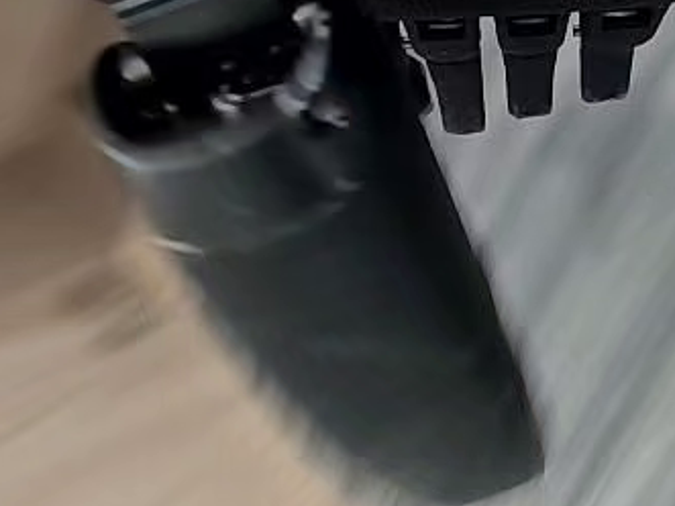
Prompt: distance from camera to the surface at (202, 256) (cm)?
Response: around 6.5 cm

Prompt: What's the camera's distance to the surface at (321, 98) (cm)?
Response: around 5.7 cm

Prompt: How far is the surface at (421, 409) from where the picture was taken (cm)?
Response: around 7.6 cm

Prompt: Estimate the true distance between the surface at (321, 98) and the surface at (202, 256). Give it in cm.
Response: around 2.0 cm

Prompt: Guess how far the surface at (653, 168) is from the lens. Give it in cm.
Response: around 55.5 cm

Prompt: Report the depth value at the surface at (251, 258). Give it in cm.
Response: around 6.3 cm

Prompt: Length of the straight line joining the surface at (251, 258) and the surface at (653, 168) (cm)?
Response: around 59.0 cm

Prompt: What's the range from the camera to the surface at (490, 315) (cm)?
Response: around 7.5 cm

